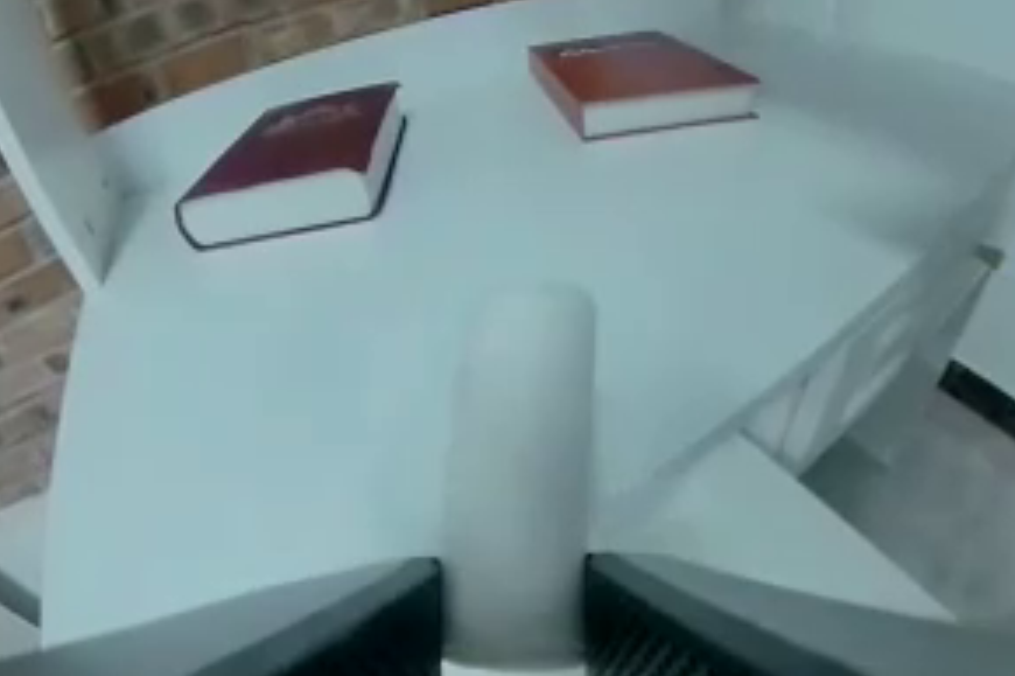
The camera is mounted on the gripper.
Query: Does the small white cylinder at (523,436) surpass 1 centimeter in width?
Result: Yes.
Query: What distance separates the small white cylinder at (523,436) from the camera in centimetres?
Result: The depth of the small white cylinder at (523,436) is 11.5 centimeters.
